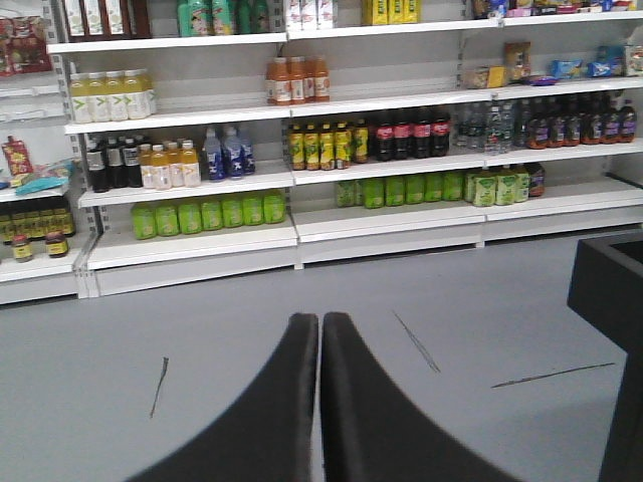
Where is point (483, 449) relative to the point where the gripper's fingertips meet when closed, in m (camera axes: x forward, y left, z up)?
(1.161, -0.424, -0.540)

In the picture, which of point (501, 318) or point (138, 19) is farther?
point (138, 19)

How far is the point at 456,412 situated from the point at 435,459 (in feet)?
4.849

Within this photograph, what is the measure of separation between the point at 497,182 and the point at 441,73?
60.4 centimetres

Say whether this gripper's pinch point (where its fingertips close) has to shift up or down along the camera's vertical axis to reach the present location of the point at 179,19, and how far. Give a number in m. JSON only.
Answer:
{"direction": "up", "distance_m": 0.846}

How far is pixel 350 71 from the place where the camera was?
7.769 ft

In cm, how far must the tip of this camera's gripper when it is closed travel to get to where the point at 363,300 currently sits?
190.3

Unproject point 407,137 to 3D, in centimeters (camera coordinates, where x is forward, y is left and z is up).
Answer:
(231.8, -41.7, 42.0)

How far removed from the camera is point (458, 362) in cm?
161.2

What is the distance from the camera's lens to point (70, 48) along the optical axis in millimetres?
1900

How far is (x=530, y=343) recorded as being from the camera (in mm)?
1681

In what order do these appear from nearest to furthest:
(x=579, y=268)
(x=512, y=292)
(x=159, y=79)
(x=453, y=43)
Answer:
(x=579, y=268) < (x=512, y=292) < (x=159, y=79) < (x=453, y=43)

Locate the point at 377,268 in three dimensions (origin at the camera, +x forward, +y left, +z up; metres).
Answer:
(2.257, -0.269, -0.191)

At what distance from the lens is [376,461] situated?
6.2 centimetres

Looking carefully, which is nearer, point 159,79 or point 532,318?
point 532,318

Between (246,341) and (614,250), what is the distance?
1.361 meters

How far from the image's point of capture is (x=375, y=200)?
247.7cm

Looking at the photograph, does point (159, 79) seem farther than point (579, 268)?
Yes

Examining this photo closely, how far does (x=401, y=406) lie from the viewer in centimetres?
7.9

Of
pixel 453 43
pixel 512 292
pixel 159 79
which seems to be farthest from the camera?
pixel 453 43

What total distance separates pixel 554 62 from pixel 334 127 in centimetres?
118.2

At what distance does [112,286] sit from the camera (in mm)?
2140

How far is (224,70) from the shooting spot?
2.275 m

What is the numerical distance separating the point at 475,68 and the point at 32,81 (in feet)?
6.551

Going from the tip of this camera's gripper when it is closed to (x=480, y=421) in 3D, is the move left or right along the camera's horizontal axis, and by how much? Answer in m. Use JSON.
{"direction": "right", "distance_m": 0.446}

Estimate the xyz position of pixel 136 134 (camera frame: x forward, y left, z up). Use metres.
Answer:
(2.190, 0.797, 0.408)

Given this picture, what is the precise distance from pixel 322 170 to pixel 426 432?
7.286ft
